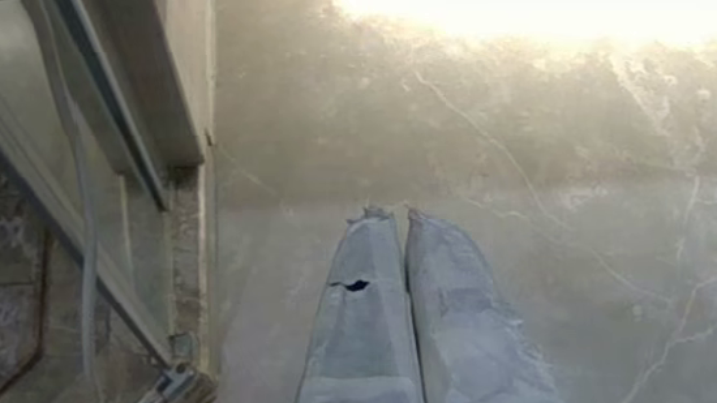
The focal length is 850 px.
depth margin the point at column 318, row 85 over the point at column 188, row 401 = 16.6 centimeters.
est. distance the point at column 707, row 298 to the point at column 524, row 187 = 17.6 centimeters.
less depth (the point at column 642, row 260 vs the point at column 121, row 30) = The point at column 121, row 30.
